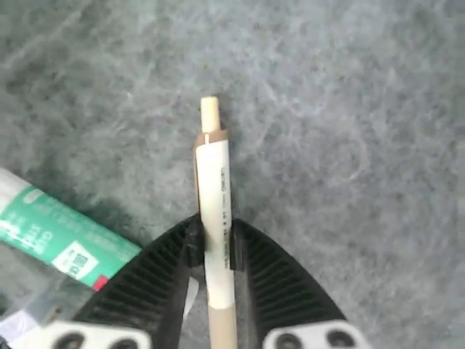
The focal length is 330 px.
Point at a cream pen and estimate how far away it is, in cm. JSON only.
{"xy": [215, 203], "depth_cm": 12.3}
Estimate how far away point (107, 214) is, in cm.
13.5
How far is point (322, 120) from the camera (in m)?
0.125
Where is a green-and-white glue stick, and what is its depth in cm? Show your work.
Pixel: (61, 233)
Edges: (40, 260), (70, 208)
Apparent span = sqrt((70 - 40)^2 + (260 - 208)^2) = 60 px
Real span: about 2.2 cm
Distance = focal length * real span / apparent span = 330 * 2.2 / 60 = 12.1 cm
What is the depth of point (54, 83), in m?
0.119
